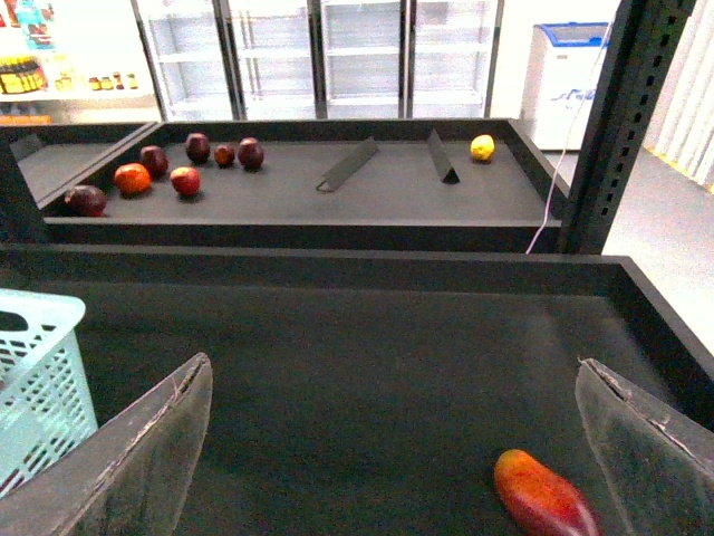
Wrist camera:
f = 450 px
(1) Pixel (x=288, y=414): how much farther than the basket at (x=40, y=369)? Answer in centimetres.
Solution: Approximately 14.4 cm
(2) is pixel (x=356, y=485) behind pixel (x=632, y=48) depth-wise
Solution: No
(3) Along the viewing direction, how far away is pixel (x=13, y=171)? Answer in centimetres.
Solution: Approximately 82.3 cm
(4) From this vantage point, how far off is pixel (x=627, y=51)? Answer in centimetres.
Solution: Approximately 62.3 cm
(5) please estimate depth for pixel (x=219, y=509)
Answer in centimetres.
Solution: Approximately 47.9 cm
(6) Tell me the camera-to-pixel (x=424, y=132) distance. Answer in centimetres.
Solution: Approximately 149.5 cm
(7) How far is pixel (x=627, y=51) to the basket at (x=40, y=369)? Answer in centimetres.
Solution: Approximately 83.1 cm
